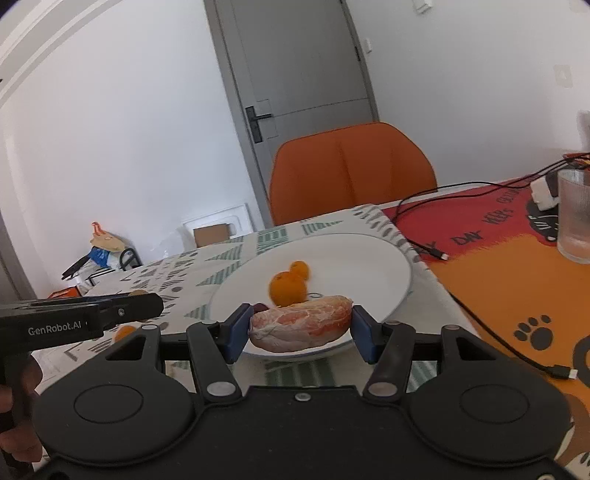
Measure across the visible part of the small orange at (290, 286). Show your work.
Actual size ≈ 3.9 cm
Edge pixels: (269, 293), (305, 283)
Apparent size = √((305 - 269)² + (293 - 283)²) = 37 px
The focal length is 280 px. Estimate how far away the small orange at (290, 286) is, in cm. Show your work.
Depth = focal length · actual size / apparent size = 280 · 3.9 / 37 = 29.5 cm
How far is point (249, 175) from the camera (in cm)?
165.0
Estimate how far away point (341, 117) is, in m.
1.568
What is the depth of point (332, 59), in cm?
142.2
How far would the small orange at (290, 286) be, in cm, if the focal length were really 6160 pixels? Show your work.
Depth = focal length · actual size / apparent size = 6160 · 3.9 / 37 = 649.3 cm
